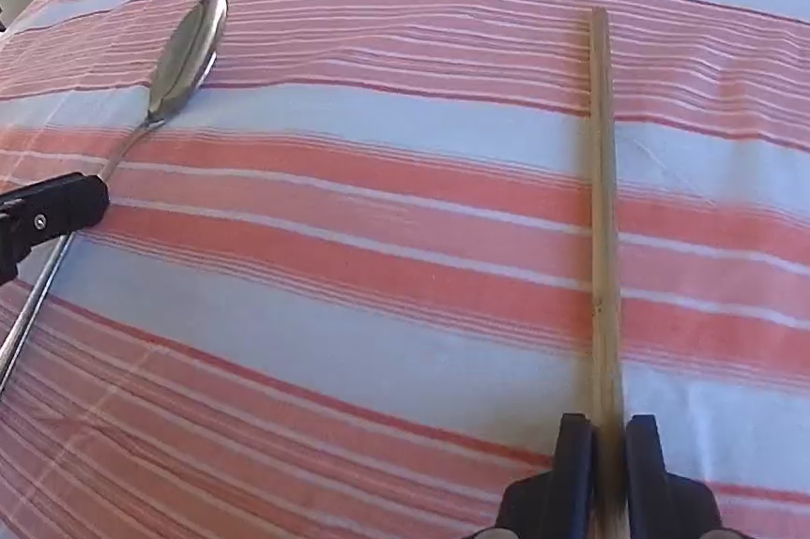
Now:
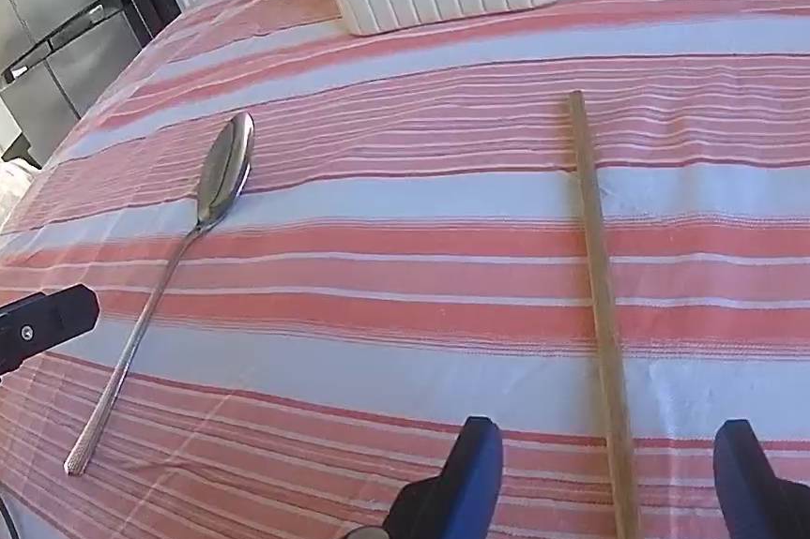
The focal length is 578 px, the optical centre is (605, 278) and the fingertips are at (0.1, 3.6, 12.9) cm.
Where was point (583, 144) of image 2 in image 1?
[602, 85]
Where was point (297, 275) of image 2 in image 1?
[255, 199]
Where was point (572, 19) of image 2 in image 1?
out of view
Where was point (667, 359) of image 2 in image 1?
[708, 379]
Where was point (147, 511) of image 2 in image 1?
[58, 477]
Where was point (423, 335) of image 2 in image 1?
[399, 300]
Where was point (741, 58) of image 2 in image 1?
[805, 27]
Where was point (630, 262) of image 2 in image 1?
[673, 248]
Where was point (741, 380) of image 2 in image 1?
[789, 416]
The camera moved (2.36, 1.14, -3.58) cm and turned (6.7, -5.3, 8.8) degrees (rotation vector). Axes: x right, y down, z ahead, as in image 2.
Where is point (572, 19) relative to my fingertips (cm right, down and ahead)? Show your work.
In image 1: out of view, so can't triangulate
Estimated depth ≈ 29.5 cm
Right of the camera ≈ -1.8 cm
Down from the camera ≈ -14.3 cm
From the fingertips = (right, down, depth) - fingertips = (-1.8, -14.3, 29.5) - (0.1, 3.6, 12.9) = (-1.9, -17.9, 16.6) cm
Between the fingers? no
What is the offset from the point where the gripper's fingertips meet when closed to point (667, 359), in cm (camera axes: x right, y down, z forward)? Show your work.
In image 1: (708, 379)
Lens distortion: small
Without the rotation = (708, 379) rotated by (-6.7, 5.3, -8.8) degrees = (788, 431)
Parallax in x = 788 - 667 = 121 px
Pixels from centre = 788 - 605 = 183 px
Depth = (focal length · move right - pixels from centre · move ahead) / parallax = (578 · 2.36 - 183 · (-3.58)) / 121 = (1364.08 - (-655.14)) / 121 = 2019.22 / 121 = 16.7 cm
Right of the camera = (x - centre x) · depth / focal length = (667 - 605) · 16.7 / 578 = 1.8 cm
Down from the camera = (y - centre y) · depth / focal length = (359 - 278) · 16.7 / 578 = 2.3 cm
From the fingertips = (right, down, depth) - fingertips = (1.8, 2.3, 16.7) - (0.1, 3.6, 12.9) = (1.7, -1.3, 3.8) cm
Between the fingers? no
